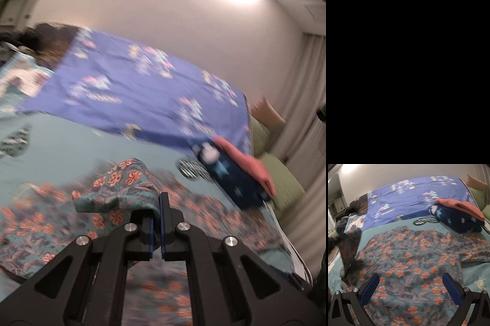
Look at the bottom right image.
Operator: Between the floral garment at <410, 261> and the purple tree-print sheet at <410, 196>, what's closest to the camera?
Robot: floral garment
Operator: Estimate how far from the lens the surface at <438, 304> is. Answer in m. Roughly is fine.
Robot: 0.11
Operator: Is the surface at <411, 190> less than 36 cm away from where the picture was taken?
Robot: no
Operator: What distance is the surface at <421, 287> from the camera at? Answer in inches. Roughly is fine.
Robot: 6
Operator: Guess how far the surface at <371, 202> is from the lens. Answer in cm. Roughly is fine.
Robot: 96
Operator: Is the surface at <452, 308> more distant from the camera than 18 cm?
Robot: no
